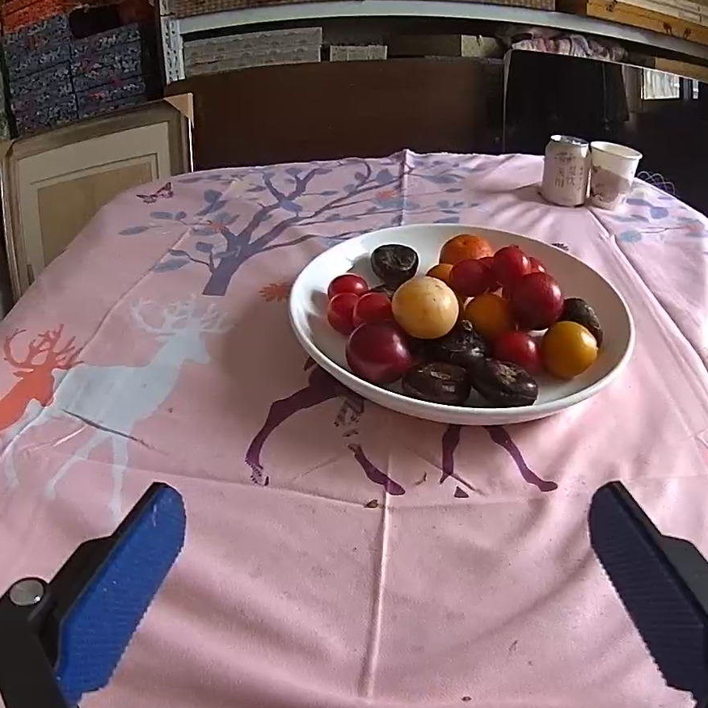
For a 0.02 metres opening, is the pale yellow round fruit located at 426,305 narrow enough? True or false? False
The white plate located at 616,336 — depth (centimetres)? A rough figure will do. Approximately 34 centimetres
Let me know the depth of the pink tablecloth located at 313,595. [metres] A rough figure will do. Approximately 0.21 metres
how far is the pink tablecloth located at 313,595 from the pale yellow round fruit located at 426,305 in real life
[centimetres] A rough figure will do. Approximately 18 centimetres
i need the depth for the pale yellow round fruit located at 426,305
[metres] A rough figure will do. Approximately 0.30 metres
